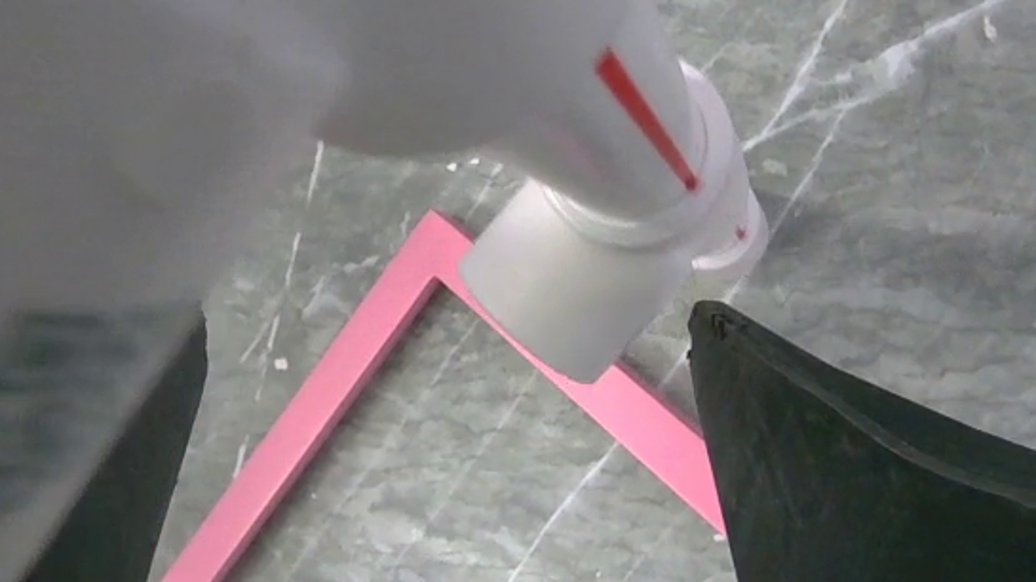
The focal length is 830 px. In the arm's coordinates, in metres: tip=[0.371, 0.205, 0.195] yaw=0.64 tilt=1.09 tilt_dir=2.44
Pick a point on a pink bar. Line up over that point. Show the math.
Pink bar: at (618, 402)
Going straight down, the gripper lands at: (662, 336)
Error right in the image ≈ -0.012 m
Error up in the image ≈ -0.024 m
Image right, in the arm's axes = (cos(yaw), sin(yaw)) = (cos(0.64), sin(0.64)) = (0.802, 0.597)
Image up, in the arm's axes = (-sin(yaw), cos(yaw)) = (-0.597, 0.802)
Move = error right * image right + error up * image up = -0.012 * (0.802, 0.597) + (-0.024) * (-0.597, 0.802) = (0.005, -0.026) m
Goal = tip + move = (0.371, 0.205) + (0.005, -0.026) = (0.376, 0.179) m
Length of the move = sqrt(0.005^2 + (-0.026)^2) = 0.026 m
Lined up before moving (within 0.02 m)? 0.026 >= 0.02, so no
